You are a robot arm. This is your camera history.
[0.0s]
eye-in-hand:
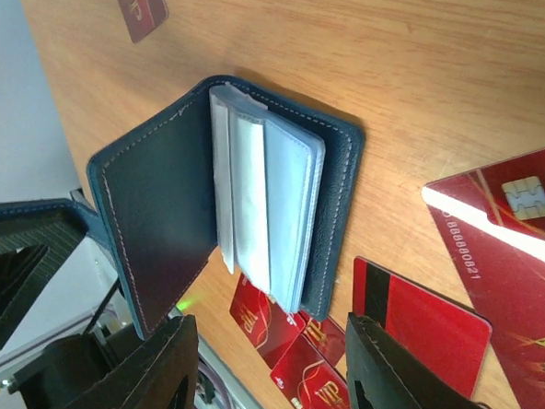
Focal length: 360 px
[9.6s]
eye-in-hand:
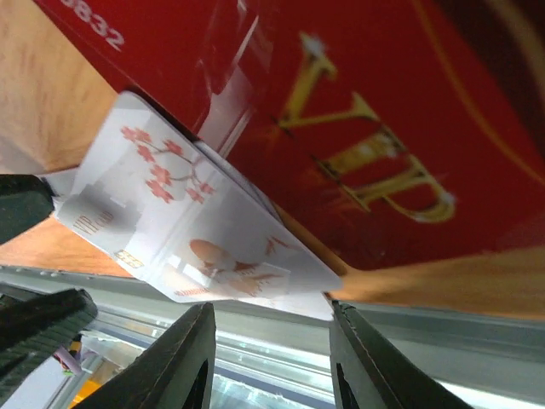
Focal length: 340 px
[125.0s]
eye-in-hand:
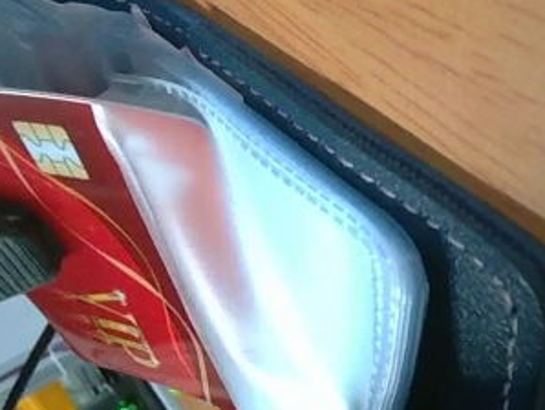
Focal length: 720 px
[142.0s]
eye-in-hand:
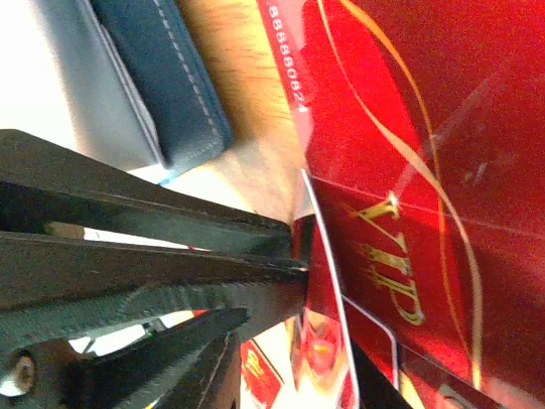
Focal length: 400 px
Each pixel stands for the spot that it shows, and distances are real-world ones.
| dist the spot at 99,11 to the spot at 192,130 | 0.060 m |
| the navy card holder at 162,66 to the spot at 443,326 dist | 0.098 m |
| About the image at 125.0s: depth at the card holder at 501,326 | 0.060 m |
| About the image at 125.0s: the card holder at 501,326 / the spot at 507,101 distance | 0.021 m |
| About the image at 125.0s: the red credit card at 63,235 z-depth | 0.128 m |
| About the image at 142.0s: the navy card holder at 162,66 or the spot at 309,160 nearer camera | the spot at 309,160 |
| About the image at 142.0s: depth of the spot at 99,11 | 0.135 m |
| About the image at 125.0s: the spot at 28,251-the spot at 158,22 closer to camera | the spot at 158,22 |
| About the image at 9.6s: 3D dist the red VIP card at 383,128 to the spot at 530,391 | 0.082 m |
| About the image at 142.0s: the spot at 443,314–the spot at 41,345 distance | 0.080 m |
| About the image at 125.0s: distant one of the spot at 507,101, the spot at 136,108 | the spot at 136,108 |
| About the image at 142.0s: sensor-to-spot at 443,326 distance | 0.071 m |
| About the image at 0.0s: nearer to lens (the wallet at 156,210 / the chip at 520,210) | the chip |
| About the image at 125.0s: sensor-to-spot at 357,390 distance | 0.085 m |
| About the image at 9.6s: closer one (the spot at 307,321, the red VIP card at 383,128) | the red VIP card at 383,128 |
